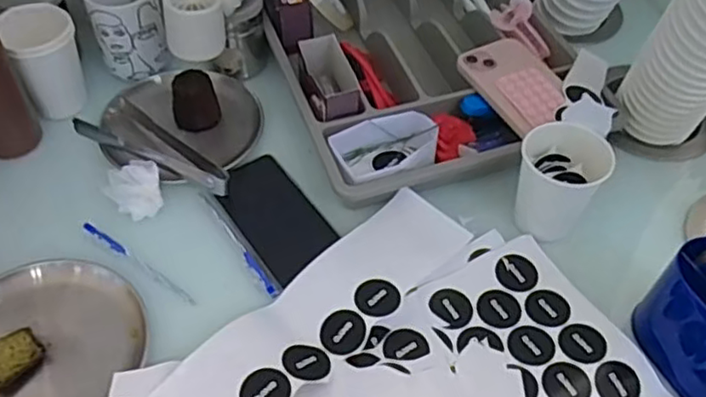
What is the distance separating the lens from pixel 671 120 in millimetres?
659

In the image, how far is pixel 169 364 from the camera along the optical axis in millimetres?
517

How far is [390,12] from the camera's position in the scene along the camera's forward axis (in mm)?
828

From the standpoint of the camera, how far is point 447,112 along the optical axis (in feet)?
2.249

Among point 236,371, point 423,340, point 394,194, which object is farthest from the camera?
point 394,194

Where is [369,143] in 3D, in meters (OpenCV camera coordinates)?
(0.017, -0.055, 0.658)

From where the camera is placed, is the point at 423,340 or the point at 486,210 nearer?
the point at 423,340

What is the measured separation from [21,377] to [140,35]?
354 mm

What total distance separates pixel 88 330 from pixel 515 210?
397 mm

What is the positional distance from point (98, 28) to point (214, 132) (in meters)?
0.156

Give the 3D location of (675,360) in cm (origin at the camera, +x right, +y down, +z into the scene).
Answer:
(26.4, 13.3, 53.7)

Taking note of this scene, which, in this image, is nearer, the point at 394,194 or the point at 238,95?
the point at 394,194

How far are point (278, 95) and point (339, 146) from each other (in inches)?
5.40

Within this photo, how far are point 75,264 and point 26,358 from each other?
80 millimetres

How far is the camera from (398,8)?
82.7 centimetres

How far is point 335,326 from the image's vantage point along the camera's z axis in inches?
21.16

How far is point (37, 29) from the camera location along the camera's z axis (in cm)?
63.0

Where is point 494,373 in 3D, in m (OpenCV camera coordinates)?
(0.115, 0.141, 0.531)

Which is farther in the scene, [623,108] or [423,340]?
[623,108]

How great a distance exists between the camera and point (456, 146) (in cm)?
66.8

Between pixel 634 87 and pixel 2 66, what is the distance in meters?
0.600

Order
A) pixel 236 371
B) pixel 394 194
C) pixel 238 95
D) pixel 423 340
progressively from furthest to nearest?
1. pixel 238 95
2. pixel 394 194
3. pixel 423 340
4. pixel 236 371

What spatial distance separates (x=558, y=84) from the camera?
66.7 cm
